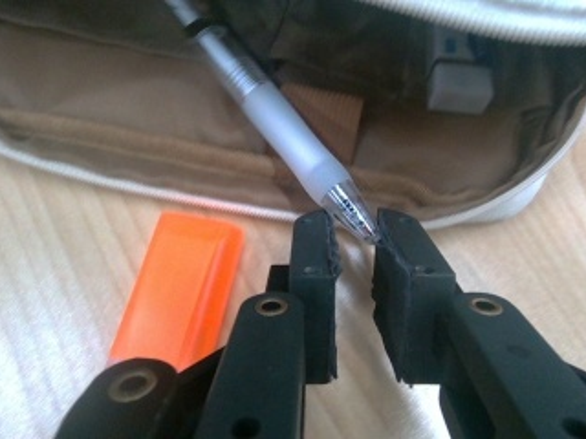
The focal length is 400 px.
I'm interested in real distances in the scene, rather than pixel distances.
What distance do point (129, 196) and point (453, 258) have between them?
0.102 m

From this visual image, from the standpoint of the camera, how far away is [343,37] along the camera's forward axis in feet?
0.439

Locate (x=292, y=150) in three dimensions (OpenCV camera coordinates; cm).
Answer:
(0.0, -1.7, 10.1)

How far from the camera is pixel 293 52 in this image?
0.132m

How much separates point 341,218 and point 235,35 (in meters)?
0.075

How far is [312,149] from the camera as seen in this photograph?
0.100 m

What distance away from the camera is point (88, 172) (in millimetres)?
123

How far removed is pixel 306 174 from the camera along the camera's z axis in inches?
3.89

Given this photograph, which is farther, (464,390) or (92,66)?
(92,66)

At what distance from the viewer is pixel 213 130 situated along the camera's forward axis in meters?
0.127

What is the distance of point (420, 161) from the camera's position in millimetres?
119

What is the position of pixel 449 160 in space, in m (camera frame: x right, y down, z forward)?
(0.048, -0.018, 0.119)

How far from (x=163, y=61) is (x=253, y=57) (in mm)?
36

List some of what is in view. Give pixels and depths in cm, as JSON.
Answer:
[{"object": "pen", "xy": [297, 149], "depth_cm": 10.0}, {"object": "case", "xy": [519, 194], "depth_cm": 10.8}, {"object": "grey eraser-like block", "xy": [460, 86], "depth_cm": 11.9}]

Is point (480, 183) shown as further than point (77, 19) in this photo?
No

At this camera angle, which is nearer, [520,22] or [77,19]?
[520,22]

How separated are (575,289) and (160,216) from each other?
121 mm

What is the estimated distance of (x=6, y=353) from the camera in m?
0.114
